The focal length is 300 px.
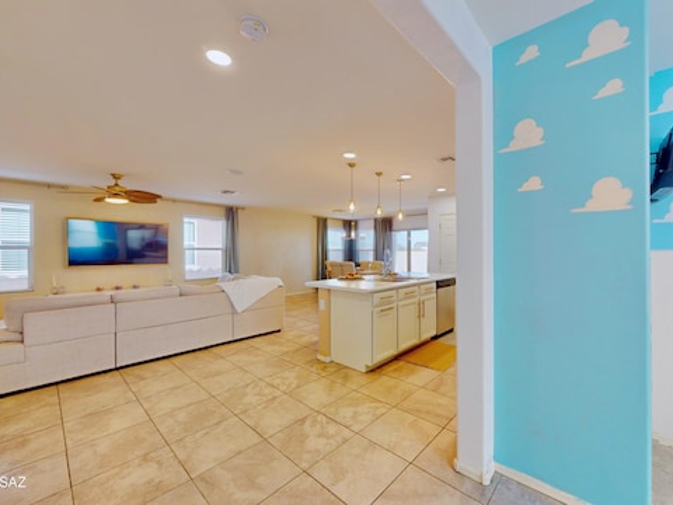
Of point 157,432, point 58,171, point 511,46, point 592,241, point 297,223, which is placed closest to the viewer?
point 592,241

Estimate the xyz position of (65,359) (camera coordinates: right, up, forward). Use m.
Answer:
(-2.46, -1.00, 3.12)

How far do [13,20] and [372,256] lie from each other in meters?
8.46

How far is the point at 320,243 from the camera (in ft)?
29.7

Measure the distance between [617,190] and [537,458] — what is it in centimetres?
138

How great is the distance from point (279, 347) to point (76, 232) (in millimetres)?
4386

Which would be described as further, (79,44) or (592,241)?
(79,44)

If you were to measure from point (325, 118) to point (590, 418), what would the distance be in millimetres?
2612

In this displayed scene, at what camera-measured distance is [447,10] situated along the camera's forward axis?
1.23m

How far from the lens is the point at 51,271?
18.3 ft

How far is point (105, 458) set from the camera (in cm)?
197

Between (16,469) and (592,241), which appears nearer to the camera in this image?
(592,241)

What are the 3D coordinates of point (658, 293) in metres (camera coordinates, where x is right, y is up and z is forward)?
(2.03, -0.26, 1.63)

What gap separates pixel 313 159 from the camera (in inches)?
143

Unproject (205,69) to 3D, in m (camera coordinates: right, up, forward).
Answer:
(-0.78, 1.13, 1.96)

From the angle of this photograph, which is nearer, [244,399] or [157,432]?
[157,432]

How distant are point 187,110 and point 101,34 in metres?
0.82

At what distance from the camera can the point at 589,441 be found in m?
1.27

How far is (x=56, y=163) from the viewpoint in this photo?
419cm

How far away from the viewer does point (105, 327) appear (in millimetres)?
3311

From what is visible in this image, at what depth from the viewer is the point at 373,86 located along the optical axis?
2.01 meters

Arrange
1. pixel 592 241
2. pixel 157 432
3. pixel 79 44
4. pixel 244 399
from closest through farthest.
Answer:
pixel 592 241, pixel 79 44, pixel 157 432, pixel 244 399

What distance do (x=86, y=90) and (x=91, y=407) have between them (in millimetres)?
2367
